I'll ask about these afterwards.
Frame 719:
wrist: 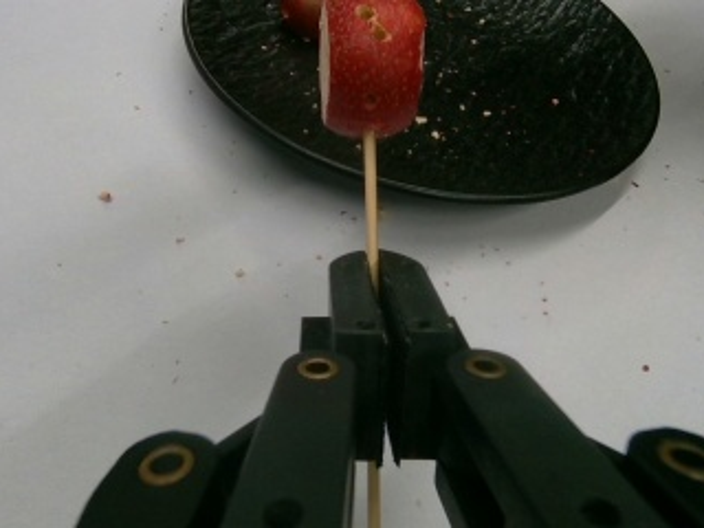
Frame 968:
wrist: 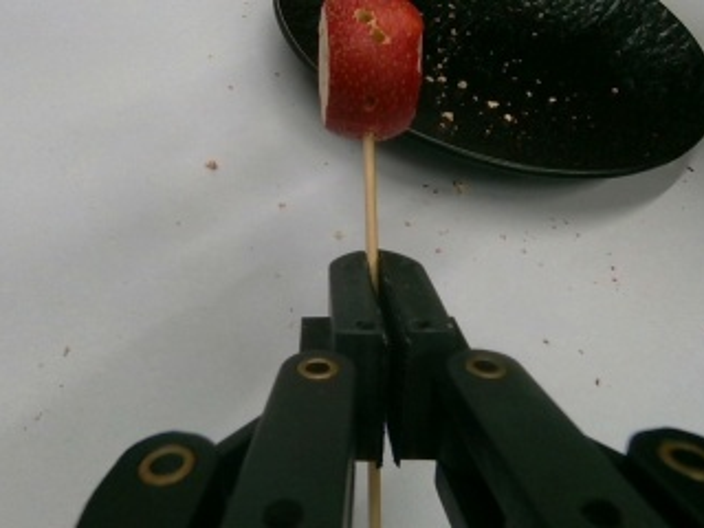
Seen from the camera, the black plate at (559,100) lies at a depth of 222 mm.
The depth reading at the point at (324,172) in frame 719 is 184 mm.
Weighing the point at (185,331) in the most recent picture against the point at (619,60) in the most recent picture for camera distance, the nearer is the point at (185,331) in the most recent picture.
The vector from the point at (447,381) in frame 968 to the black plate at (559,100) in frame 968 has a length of 196 mm.
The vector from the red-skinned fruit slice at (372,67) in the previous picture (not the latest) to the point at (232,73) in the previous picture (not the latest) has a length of 106 mm.
